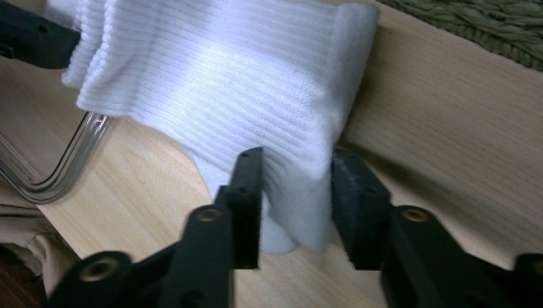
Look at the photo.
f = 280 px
Q1. Of point (448, 204) and point (172, 18), which lies nearer to the camera?
A1. Point (448, 204), by the look of it.

Q2. Could you tell me how far apart point (154, 127) and point (419, 109) really are? No need to be exact.
A2. I'd say 5 in.

Q3. Straight-line distance, point (448, 204) to point (172, 18)? No need to be exact.
A3. That's roughly 5 in.

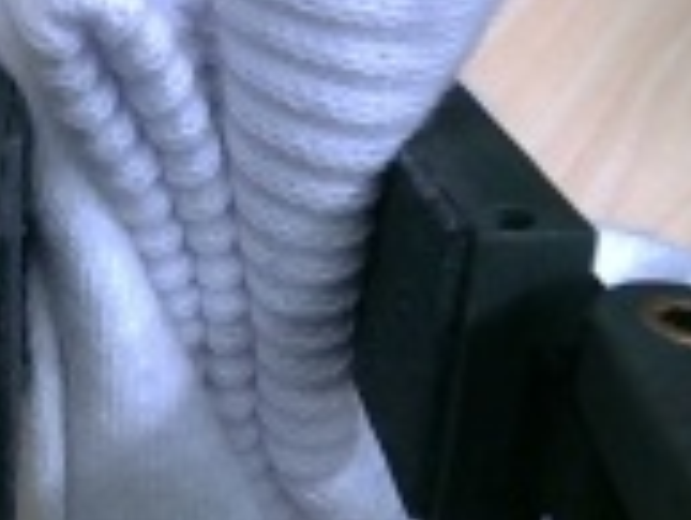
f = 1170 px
Q4. Of point (677, 45) and point (249, 72), which lies nearer to the camera?
A4. Point (249, 72), by the look of it.

Q5. Could you tell me how far apart point (249, 72) and point (66, 345) really are? No need to be exact.
A5. I'd say 1 in.

Q6. Straight-line distance, point (259, 410) to point (83, 227)? No need to be exact.
A6. That's roughly 1 in.

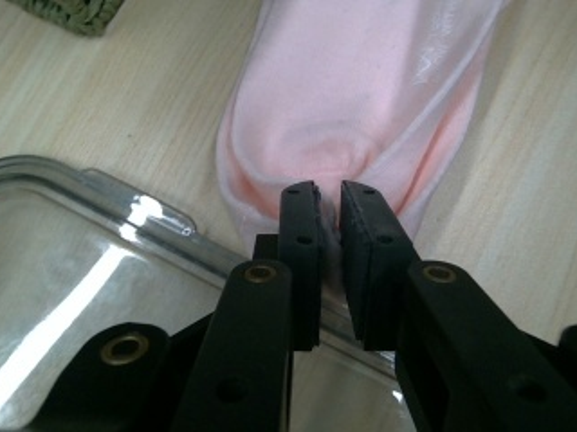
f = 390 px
Q7. Of point (44, 53) and point (128, 393), which lies nearer to the camera?
A7. Point (128, 393), by the look of it.

Q8. Could you tell me how far apart point (298, 218) and point (130, 134) really are? No need to be exact.
A8. I'd say 3 in.

Q9. Straight-line distance, point (60, 85) to point (40, 245)? No need to be exact.
A9. That's roughly 2 in.

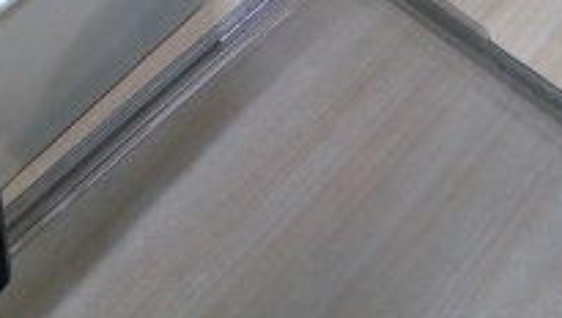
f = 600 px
Q10. Of point (6, 91) and point (185, 45), which lies nearer to the camera?
A10. Point (6, 91), by the look of it.

Q11. Could you tell me how far apart point (308, 58) and point (185, 45) really are? No need to be exact.
A11. I'd say 2 in.

Q12. Straight-line distance, point (538, 111) to point (206, 267)? No need to be exact.
A12. That's roughly 5 in.

